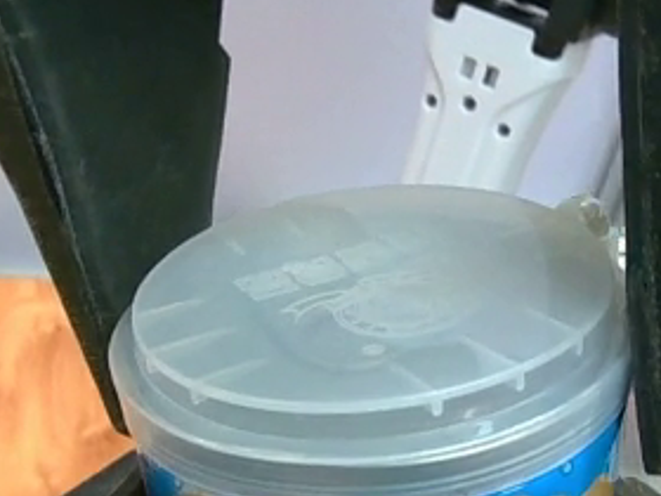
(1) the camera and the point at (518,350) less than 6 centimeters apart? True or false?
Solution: False
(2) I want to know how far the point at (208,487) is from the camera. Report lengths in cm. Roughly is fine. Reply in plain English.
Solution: The depth of the point at (208,487) is 10 centimeters.
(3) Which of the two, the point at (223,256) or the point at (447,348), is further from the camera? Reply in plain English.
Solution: Of the point at (223,256) and the point at (447,348), the one farther from the camera is the point at (223,256).
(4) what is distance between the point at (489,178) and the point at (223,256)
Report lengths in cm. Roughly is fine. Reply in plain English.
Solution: From the point at (489,178) to the point at (223,256) it is 29 centimeters.
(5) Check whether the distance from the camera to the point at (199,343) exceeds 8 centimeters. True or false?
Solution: True
